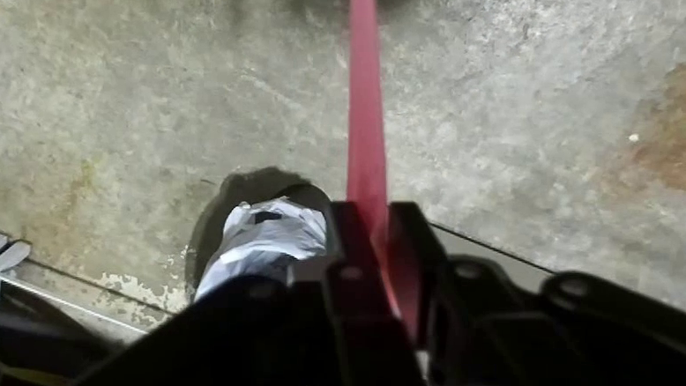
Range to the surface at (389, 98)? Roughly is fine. Around 101 cm.
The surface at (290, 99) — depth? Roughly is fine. Around 103 cm.
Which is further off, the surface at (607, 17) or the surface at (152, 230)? The surface at (152, 230).
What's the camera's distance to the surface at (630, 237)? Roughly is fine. Around 106 cm.
